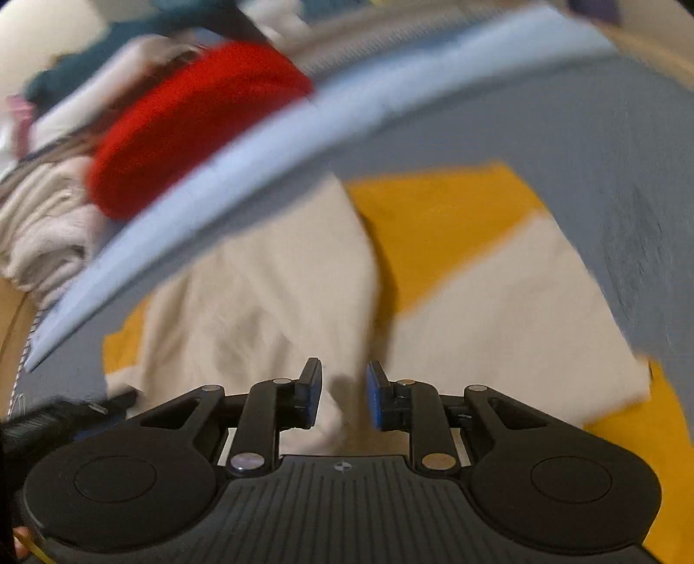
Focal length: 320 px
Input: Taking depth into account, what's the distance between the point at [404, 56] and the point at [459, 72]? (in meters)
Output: 0.223 meters
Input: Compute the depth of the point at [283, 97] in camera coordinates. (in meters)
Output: 0.573 meters
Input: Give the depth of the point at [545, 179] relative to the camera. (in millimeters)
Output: 311 millimeters
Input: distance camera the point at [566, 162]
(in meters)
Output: 0.310 meters
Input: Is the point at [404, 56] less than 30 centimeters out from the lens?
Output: No
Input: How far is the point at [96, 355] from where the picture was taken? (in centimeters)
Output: 48.8 centimeters
